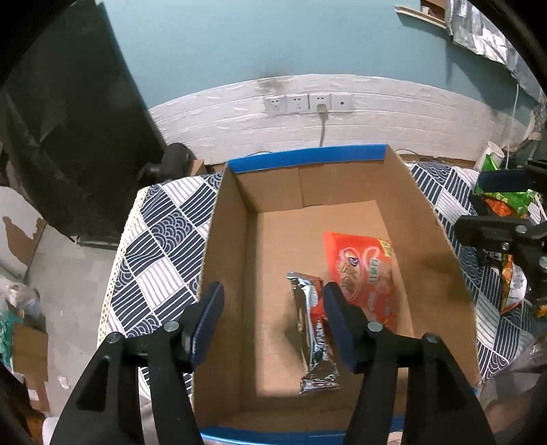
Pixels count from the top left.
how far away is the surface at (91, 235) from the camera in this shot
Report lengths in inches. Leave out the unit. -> 29.9
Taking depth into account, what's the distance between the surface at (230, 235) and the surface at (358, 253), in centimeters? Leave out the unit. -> 15.9
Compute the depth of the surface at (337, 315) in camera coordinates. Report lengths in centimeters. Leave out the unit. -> 8.8
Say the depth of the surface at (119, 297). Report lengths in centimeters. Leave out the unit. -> 28.0
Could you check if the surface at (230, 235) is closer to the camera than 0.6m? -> yes
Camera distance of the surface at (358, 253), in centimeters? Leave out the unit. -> 24.3
